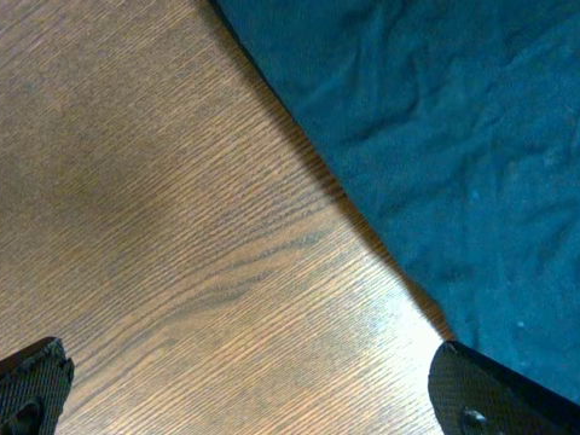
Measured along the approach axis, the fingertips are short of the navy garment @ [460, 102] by 12 cm.
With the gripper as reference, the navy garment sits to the right.
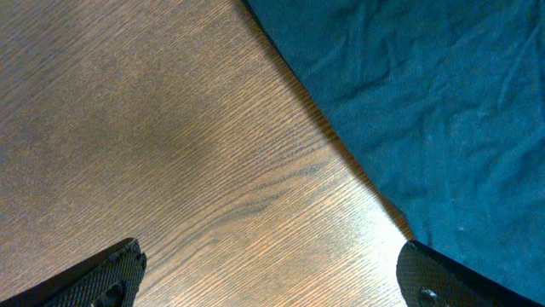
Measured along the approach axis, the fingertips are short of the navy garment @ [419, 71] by 12 cm.
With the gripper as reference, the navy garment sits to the right.
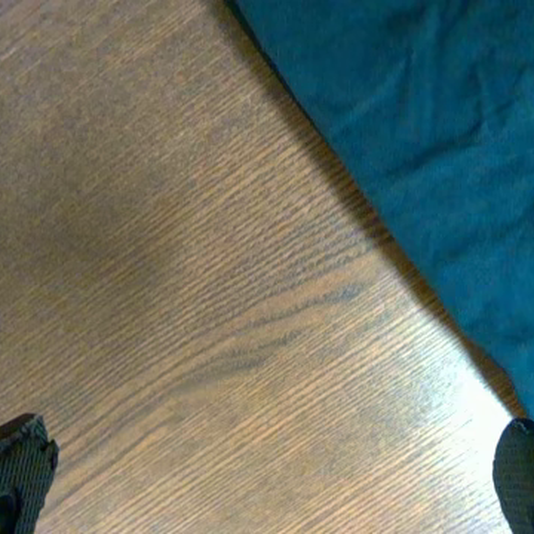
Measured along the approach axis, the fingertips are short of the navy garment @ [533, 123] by 12 cm.
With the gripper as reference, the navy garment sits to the right.
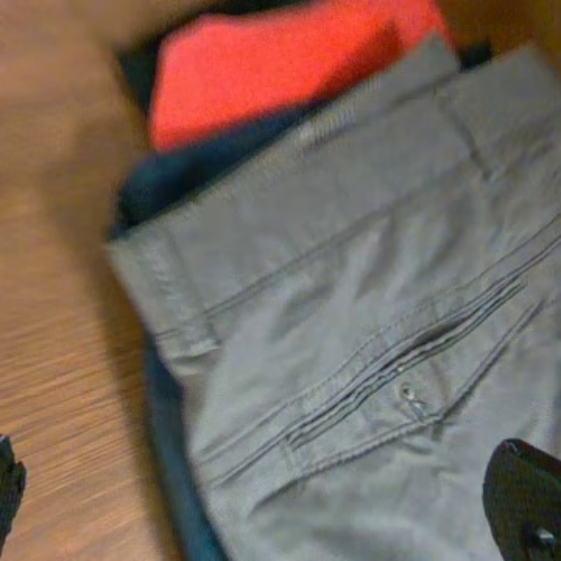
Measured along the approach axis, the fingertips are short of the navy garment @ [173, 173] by 13 cm.
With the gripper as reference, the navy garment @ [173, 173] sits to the left.
